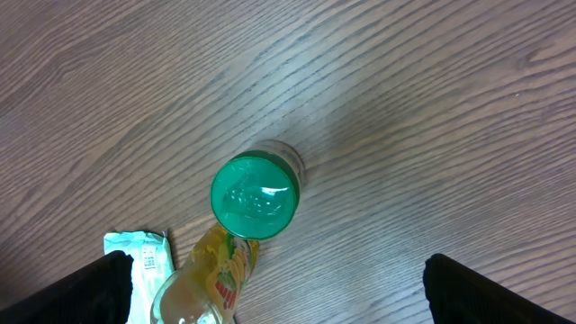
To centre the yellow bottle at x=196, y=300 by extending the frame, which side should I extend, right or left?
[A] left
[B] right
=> A
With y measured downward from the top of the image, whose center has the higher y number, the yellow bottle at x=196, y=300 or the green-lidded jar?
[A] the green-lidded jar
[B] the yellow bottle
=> B
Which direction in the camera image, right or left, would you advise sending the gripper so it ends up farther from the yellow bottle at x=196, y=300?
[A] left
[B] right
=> B
